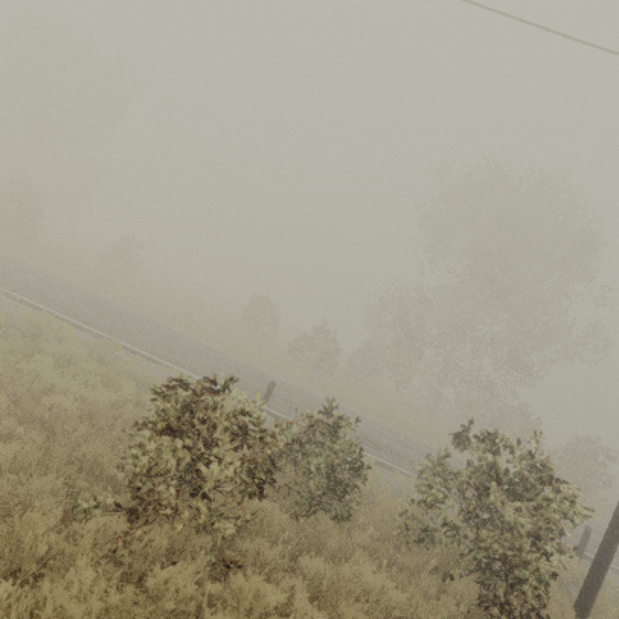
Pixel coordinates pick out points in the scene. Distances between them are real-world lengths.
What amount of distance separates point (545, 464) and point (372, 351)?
29515 millimetres

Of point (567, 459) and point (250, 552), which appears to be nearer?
point (250, 552)

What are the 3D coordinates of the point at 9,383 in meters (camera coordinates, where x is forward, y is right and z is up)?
(8.14, -4.87, -1.17)

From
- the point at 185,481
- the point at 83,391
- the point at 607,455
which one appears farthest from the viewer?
the point at 607,455

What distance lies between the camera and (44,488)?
19.2 feet

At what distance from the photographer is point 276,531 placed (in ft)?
24.1

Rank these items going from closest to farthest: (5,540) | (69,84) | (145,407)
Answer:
(5,540) → (145,407) → (69,84)

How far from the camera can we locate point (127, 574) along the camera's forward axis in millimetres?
5861

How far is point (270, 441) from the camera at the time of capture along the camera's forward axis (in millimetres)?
6145

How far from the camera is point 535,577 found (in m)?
7.37

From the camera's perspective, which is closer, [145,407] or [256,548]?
[256,548]

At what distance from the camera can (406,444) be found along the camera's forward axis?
62.9 feet

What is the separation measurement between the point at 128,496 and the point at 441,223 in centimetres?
3474

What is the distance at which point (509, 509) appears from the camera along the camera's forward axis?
775 cm

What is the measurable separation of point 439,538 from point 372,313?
88.5 ft

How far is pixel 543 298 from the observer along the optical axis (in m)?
29.4

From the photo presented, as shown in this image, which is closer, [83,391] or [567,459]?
[83,391]

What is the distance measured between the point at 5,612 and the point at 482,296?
100 ft

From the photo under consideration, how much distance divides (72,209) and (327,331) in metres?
33.1
